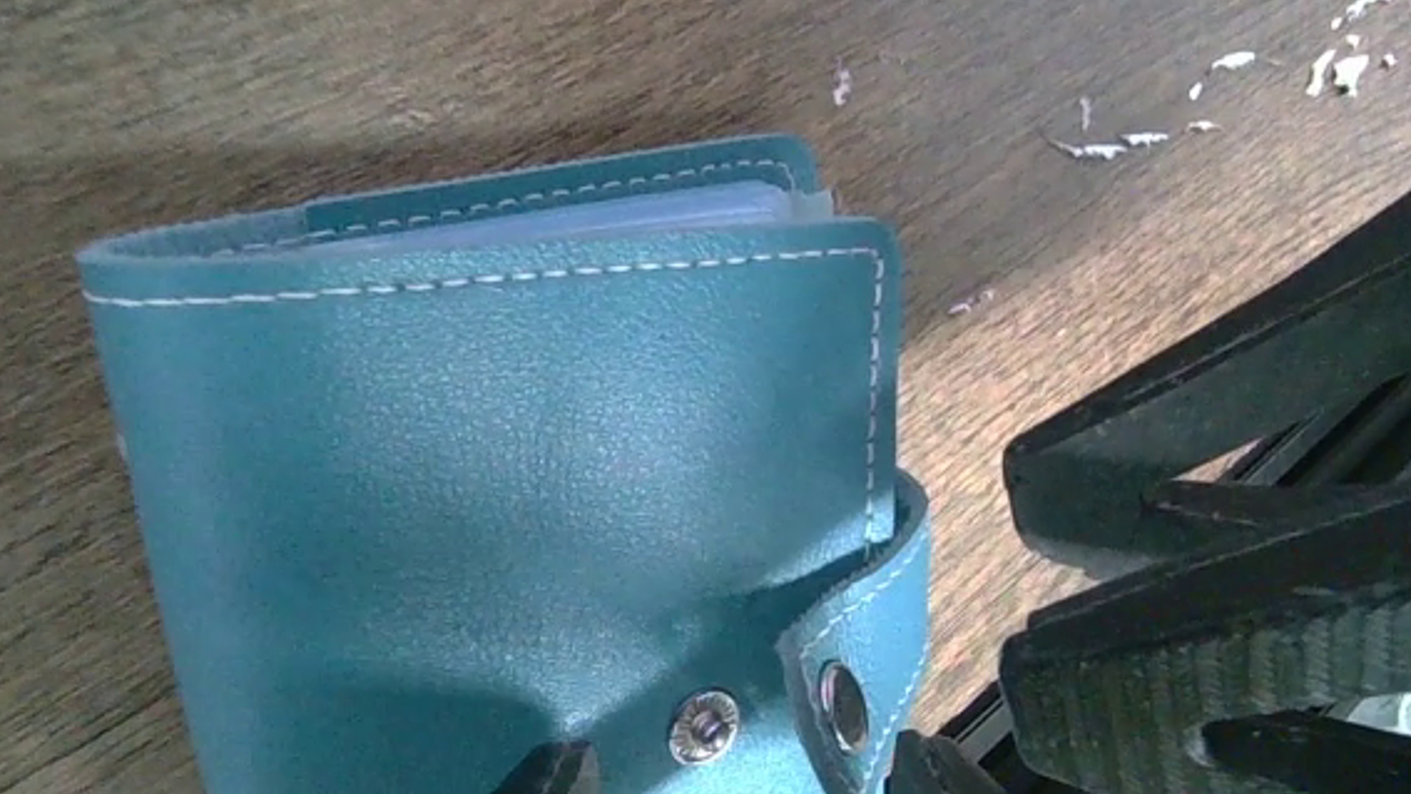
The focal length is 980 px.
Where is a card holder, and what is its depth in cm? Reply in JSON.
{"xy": [513, 459], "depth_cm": 8.7}
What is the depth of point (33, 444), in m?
0.084
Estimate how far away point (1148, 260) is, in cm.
16.6
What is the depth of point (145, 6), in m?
0.081
